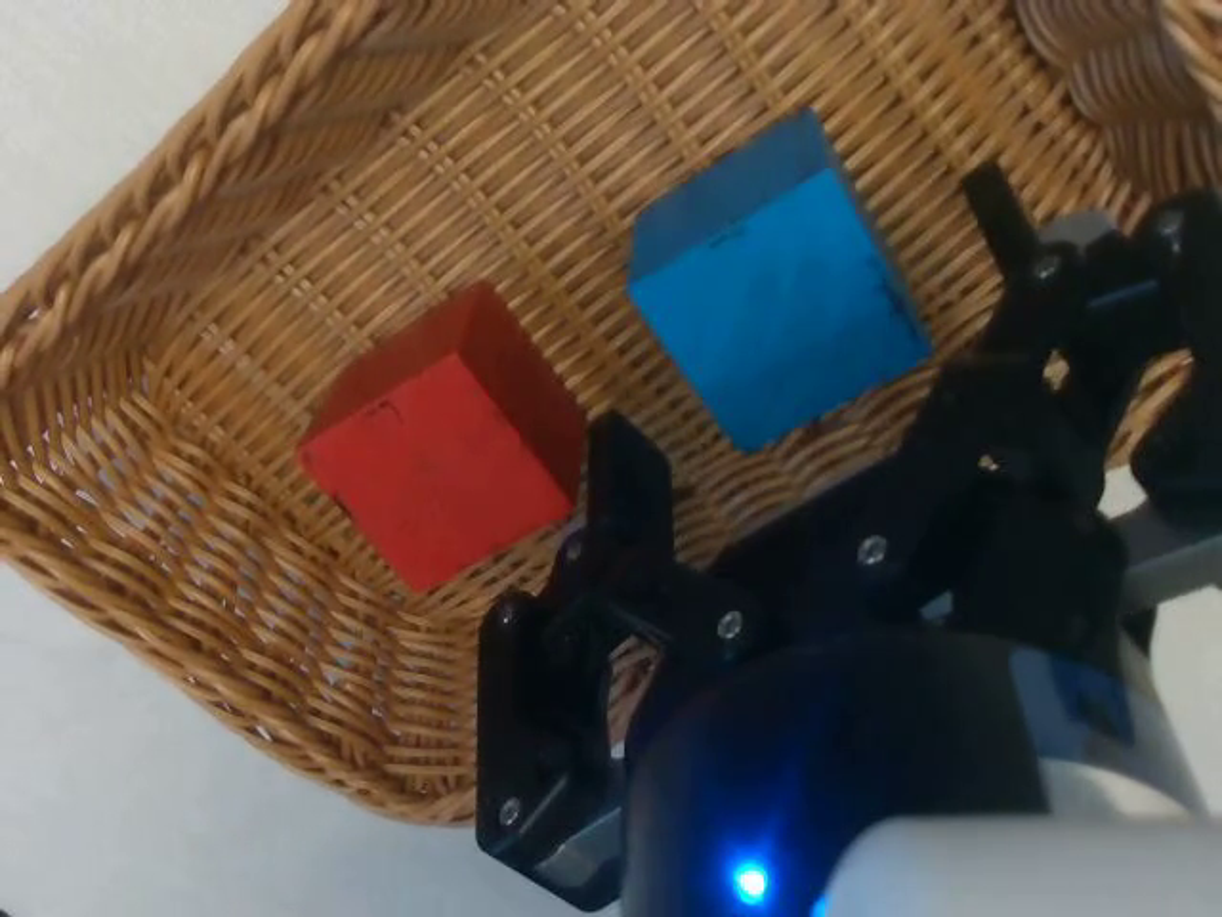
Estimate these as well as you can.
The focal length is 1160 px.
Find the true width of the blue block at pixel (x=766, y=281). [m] Approx. 0.049 m.
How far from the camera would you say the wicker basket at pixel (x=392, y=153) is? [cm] Approx. 29.0 cm.
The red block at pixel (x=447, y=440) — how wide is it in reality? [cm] Approx. 6.6 cm.
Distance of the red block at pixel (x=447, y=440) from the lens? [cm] Approx. 26.7 cm.
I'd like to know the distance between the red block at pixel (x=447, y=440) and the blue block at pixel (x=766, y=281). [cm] Approx. 8.1 cm.
